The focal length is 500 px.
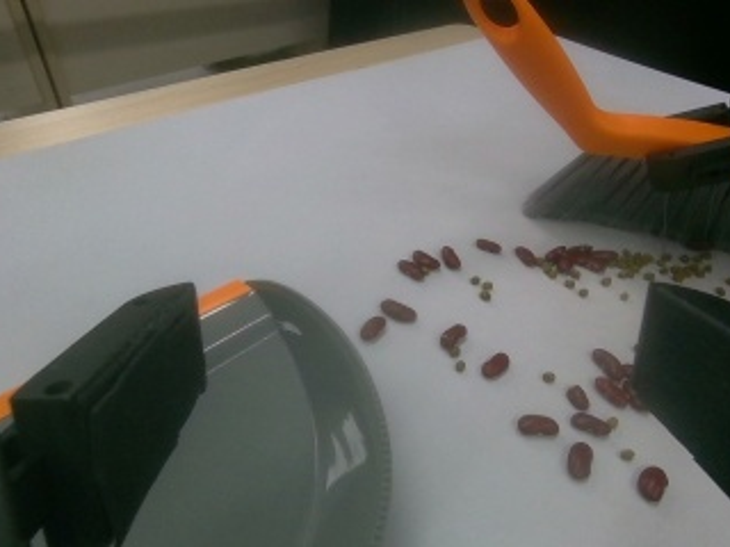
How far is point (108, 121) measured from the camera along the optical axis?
0.40 m

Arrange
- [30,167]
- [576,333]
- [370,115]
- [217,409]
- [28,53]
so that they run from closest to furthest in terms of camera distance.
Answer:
[217,409] → [576,333] → [30,167] → [370,115] → [28,53]

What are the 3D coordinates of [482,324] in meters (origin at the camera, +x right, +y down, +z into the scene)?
(0.056, 0.025, 0.238)

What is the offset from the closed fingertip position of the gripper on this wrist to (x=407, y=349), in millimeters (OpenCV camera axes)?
(8, 28, 111)

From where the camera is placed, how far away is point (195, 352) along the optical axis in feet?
0.29

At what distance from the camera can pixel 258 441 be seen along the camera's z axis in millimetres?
183

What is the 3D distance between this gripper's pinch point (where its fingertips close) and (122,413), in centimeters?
6.5

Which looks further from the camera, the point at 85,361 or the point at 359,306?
the point at 359,306

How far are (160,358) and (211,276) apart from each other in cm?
17.7

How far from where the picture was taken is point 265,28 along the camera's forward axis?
1.57 m

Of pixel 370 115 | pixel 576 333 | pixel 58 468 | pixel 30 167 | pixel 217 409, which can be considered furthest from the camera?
pixel 370 115

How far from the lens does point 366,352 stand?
0.723 ft

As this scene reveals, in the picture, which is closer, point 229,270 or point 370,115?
point 229,270

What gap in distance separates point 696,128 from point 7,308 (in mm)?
342

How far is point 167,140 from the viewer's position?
344 millimetres

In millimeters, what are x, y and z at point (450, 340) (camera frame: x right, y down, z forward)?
(39, 30, 224)

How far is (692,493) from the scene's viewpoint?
0.600 ft

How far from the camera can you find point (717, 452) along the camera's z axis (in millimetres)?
69

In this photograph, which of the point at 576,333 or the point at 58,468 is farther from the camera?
the point at 576,333

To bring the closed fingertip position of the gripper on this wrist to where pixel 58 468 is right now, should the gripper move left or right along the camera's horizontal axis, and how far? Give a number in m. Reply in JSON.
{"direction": "left", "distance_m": 0.048}

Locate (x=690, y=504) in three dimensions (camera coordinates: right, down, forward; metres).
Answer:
(0.119, 0.085, 0.180)

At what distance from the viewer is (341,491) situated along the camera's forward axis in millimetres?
161

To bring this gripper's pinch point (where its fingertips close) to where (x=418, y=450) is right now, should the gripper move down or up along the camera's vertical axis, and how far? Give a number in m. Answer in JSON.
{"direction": "down", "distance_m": 0.061}

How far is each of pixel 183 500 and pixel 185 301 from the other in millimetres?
111

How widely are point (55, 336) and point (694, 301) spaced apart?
23.2 centimetres

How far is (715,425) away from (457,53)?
53.2cm

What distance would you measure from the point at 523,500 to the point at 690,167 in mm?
183
